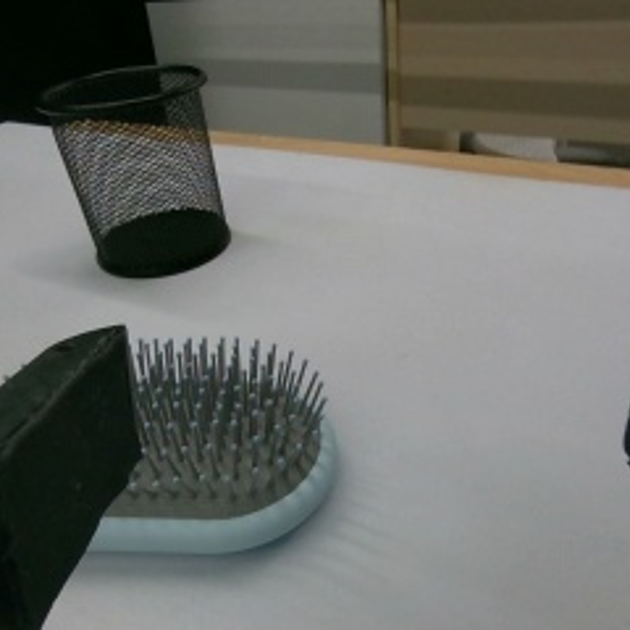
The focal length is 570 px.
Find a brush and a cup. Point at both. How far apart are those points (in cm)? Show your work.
Brush: pixel (224, 447), depth ≈ 18.1 cm
Cup: pixel (132, 171), depth ≈ 29.3 cm
Offset across the image ≈ 13.4 cm
Depth offset = 29.3 - 18.1 = 11.2 cm
Straight-line distance = sqrt(offset across the image^2 + depth offset^2) = sqrt(13.4^2 + 11.2^2) = 17.5 cm
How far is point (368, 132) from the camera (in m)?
1.550
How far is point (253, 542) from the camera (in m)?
0.171
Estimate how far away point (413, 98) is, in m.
1.473
